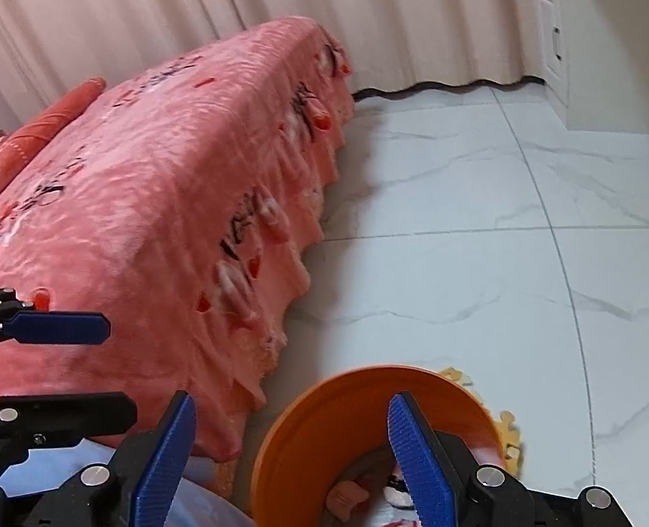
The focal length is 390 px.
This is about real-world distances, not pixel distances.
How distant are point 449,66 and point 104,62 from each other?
166.8 cm

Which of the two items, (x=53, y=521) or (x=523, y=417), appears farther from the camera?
(x=523, y=417)

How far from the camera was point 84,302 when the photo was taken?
1.162 ft

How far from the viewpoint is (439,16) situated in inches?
52.01

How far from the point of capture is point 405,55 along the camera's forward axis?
1.494 m

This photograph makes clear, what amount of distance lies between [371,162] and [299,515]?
3.659 ft

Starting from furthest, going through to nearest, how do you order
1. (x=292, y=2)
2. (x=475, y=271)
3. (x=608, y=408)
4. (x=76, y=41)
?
1. (x=76, y=41)
2. (x=292, y=2)
3. (x=475, y=271)
4. (x=608, y=408)

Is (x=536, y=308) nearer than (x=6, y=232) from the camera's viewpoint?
No

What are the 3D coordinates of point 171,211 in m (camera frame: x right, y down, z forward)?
(-0.196, -0.071, 0.483)

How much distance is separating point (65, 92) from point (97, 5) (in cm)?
59.6

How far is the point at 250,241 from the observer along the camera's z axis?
65.8 centimetres

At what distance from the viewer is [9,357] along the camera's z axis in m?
0.291

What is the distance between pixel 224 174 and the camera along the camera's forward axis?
60.0cm

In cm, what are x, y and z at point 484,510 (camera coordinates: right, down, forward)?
(3.6, 5.1, 6.7)

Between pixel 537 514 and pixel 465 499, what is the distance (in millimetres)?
18

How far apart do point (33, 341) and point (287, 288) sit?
25.80 inches

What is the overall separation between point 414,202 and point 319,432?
2.678 ft

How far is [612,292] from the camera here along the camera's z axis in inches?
27.67

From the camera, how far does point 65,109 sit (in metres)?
1.256

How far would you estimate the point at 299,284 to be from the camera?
846 mm

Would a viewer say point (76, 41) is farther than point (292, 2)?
Yes

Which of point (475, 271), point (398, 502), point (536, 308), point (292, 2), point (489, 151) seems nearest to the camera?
point (398, 502)

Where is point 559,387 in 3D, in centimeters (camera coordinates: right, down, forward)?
(44.4, 21.7, 61.3)
